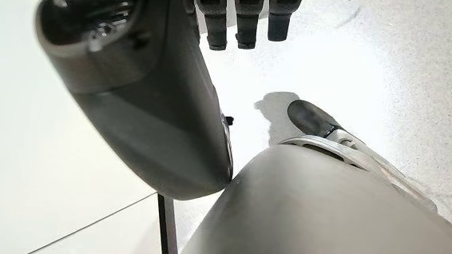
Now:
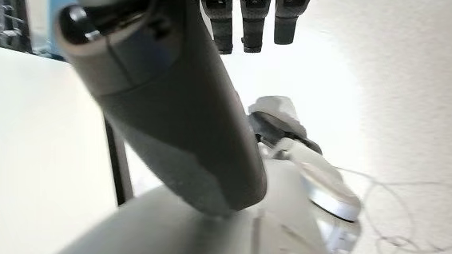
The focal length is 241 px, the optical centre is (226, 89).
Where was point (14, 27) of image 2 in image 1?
out of view
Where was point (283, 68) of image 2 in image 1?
[335, 59]
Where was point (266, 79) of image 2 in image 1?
[315, 69]
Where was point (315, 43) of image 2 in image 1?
[376, 37]
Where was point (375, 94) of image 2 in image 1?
[437, 100]
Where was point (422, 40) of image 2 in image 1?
out of view
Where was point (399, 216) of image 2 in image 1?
hidden
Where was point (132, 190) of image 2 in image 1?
hidden
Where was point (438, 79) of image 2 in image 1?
out of view
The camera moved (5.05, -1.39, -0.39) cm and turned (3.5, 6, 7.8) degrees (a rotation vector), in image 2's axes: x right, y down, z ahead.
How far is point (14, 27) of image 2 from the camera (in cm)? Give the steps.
Match in image 1: out of view, so can't triangulate
Depth ≈ 55.8 cm
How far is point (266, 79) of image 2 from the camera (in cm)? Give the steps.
Match in image 1: (315, 69)
Lens distortion: small
Without the rotation = (315, 69) rotated by (-3.5, -6, -7.8) degrees = (285, 74)
Disparity in x = 285 - 266 = 19 px
Pixels from centre = 285 - 226 = 59 px
Depth = (focal length · move right - pixels from centre · move ahead) / disparity = (241 · 5.05 - 59 · (-0.39)) / 19 = (1217.05 - (-23.01)) / 19 = 1240.06 / 19 = 65.3 cm
